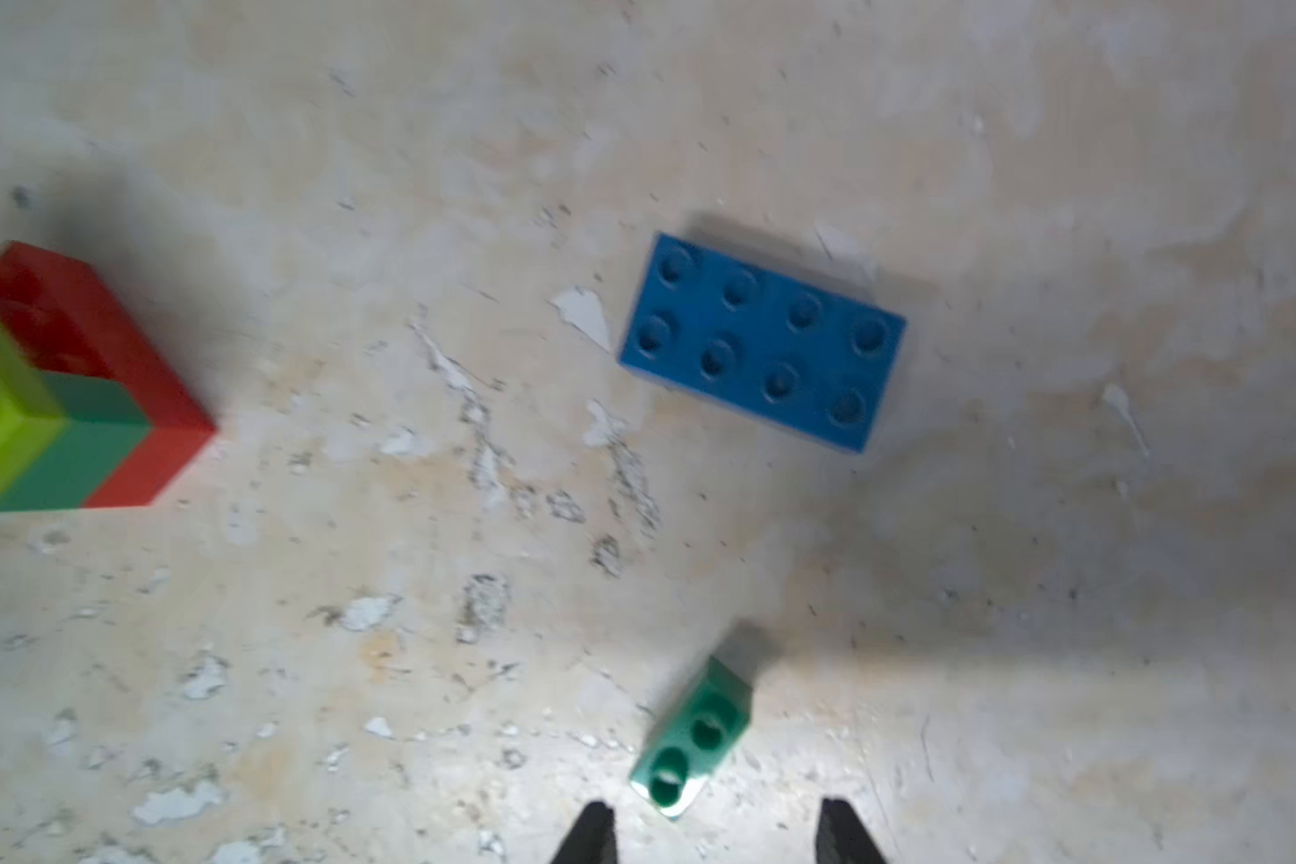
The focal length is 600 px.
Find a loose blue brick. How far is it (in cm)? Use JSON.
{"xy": [760, 338], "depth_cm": 14.1}
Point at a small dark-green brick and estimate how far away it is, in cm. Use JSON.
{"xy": [689, 737], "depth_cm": 14.2}
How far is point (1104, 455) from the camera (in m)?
0.15
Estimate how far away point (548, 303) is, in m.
0.17
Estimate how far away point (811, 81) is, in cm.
15.9
